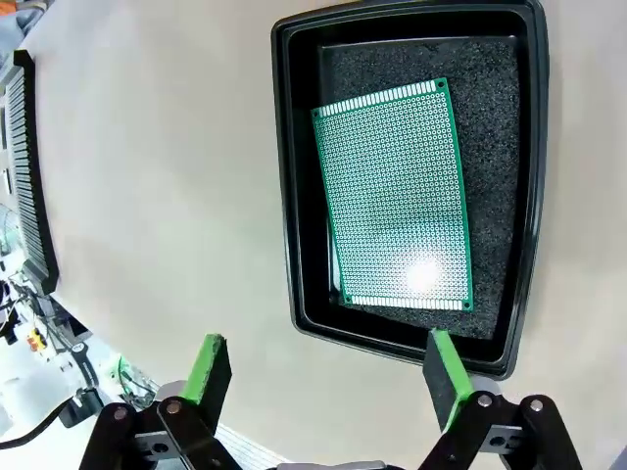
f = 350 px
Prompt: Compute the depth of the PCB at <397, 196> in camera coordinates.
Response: 18.2 centimetres

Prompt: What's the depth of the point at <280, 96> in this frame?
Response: 18.0 centimetres

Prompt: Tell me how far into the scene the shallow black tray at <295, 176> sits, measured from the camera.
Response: 19.1 centimetres

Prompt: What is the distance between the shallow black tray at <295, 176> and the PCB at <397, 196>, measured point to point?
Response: 5.6 centimetres

